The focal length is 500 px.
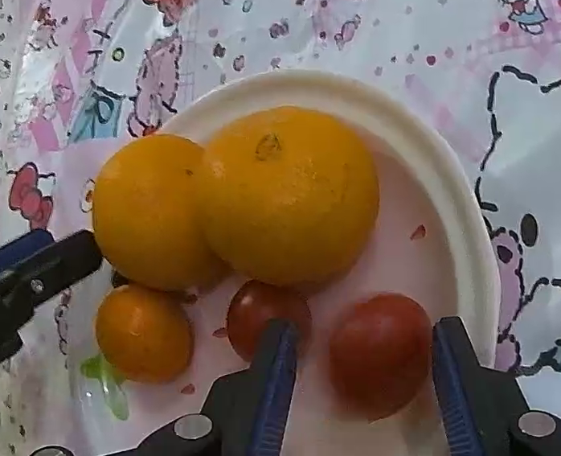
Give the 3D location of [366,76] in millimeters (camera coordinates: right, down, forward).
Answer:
(34, -61, 191)

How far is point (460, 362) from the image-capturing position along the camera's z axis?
97 millimetres

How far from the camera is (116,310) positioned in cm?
19.5

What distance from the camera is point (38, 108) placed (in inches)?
12.21

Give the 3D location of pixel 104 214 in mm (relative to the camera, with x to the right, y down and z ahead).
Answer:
(-71, -5, 191)

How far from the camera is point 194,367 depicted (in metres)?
0.213

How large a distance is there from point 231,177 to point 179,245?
4.1 centimetres

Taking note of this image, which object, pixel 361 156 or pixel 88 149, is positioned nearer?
pixel 361 156

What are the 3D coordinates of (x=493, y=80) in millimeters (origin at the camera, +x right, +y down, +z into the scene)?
(72, -51, 154)

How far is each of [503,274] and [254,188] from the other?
81mm

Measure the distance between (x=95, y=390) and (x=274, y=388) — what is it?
0.155 meters

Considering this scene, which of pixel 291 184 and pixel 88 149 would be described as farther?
pixel 88 149

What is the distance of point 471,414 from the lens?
3.20 inches

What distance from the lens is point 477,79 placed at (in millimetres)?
159

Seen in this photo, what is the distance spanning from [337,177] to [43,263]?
0.119m

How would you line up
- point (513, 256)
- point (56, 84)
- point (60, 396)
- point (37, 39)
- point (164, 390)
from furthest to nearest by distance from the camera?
1. point (37, 39)
2. point (56, 84)
3. point (60, 396)
4. point (164, 390)
5. point (513, 256)

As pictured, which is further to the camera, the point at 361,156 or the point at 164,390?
the point at 164,390

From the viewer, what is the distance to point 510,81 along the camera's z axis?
150mm

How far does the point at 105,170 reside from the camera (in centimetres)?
19.6

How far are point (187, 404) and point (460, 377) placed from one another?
15.0 cm

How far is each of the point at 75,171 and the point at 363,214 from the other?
19.9 centimetres

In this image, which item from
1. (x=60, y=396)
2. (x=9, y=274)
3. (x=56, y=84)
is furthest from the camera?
(x=56, y=84)

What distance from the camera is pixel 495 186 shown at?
14.8 centimetres
